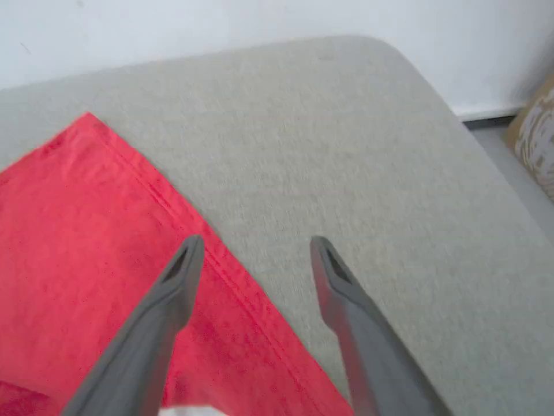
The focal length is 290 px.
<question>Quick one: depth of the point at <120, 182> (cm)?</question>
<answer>approx. 23.5 centimeters</answer>
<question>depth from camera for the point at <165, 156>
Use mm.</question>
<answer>approx. 253 millimeters</answer>
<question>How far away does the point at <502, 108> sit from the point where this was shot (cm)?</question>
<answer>approx. 72.6 centimeters</answer>
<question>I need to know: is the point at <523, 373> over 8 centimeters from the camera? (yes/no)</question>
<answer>yes</answer>
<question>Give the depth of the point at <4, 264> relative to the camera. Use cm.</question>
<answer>approx. 19.6 centimeters</answer>
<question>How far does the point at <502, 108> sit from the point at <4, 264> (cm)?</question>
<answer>approx. 97.6 centimeters</answer>
